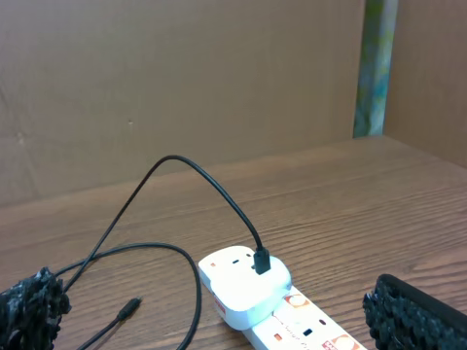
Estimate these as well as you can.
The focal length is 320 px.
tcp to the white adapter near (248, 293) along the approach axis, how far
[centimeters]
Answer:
12.7
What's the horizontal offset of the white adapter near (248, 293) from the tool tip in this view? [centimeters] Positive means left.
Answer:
-2.2
